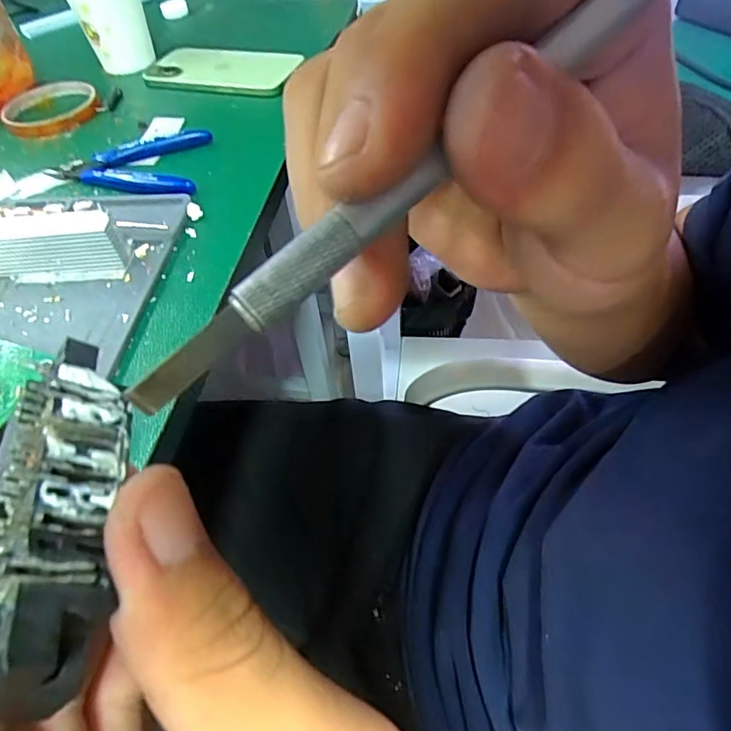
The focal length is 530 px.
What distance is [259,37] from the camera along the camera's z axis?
0.740 m

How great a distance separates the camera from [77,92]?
0.500 m

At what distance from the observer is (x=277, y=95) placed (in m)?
0.463

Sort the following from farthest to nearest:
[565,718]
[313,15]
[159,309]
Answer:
1. [313,15]
2. [159,309]
3. [565,718]

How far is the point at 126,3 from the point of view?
49.7 cm

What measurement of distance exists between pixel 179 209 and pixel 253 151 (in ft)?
0.326

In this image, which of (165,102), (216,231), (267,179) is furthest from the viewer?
(165,102)

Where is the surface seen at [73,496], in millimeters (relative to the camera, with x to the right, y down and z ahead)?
(-43, 19, 78)

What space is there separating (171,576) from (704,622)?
0.212 meters

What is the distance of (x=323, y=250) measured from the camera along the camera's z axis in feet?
0.259

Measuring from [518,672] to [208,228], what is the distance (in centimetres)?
31.6

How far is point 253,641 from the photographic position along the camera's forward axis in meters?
0.078

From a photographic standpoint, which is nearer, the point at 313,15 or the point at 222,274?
the point at 222,274

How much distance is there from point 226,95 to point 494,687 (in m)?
0.496

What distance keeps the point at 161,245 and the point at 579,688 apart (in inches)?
13.01

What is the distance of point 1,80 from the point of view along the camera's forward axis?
1.567ft

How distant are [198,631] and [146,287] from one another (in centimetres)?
27.3

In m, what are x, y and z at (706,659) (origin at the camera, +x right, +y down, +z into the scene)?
(0.129, 0.111, 0.199)

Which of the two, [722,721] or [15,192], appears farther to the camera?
[15,192]

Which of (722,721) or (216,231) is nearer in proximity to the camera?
(722,721)

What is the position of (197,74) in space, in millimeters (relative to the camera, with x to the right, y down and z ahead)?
(-158, -273, 493)

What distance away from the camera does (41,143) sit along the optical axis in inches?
17.85

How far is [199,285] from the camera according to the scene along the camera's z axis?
1.025 ft
